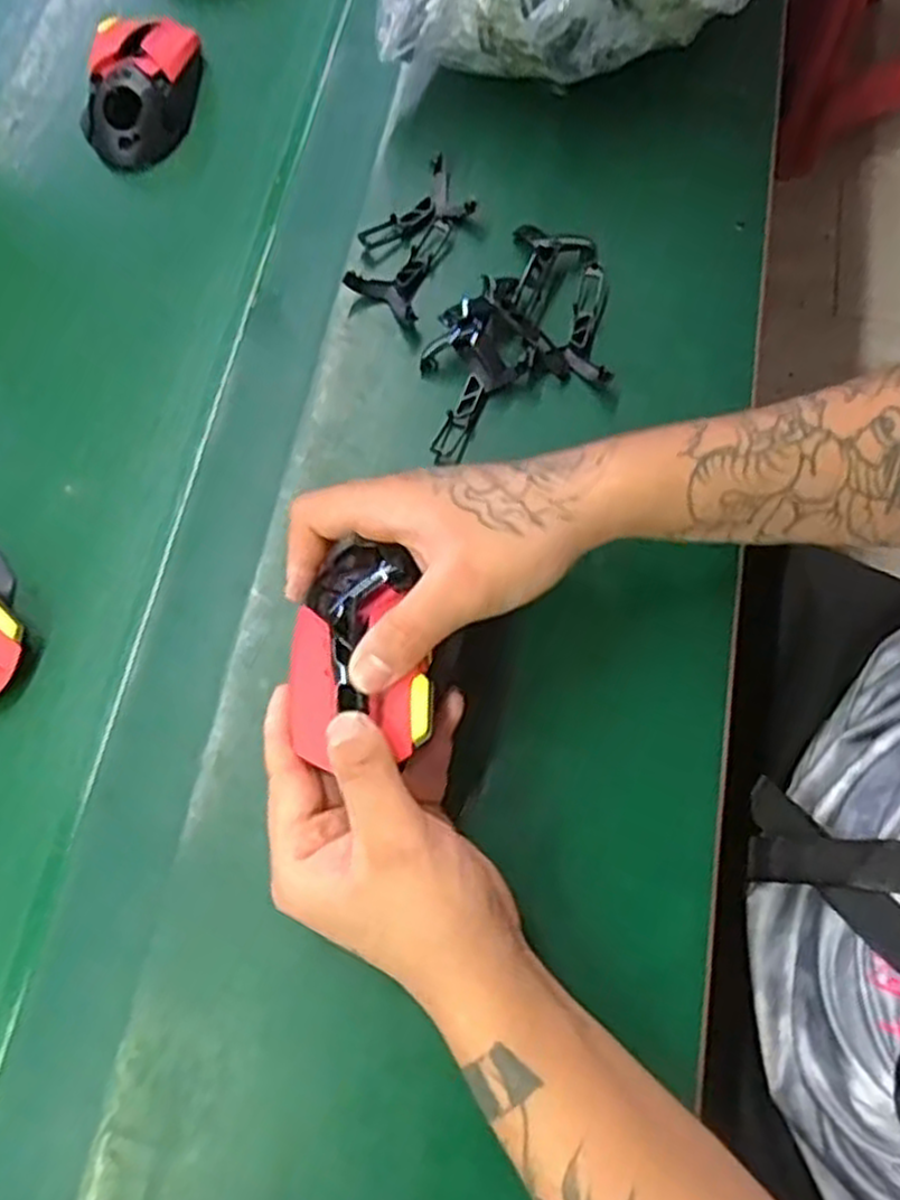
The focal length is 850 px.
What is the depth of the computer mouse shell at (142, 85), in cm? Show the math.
Edges: (136, 17), (136, 173)
Physical span ≈ 10.3 cm
Span in the image = 173 − 17 = 156 px
Depth = focal length × physical span ÷ span in the image = 850 × 10.3 ÷ 156 = 56.1 cm
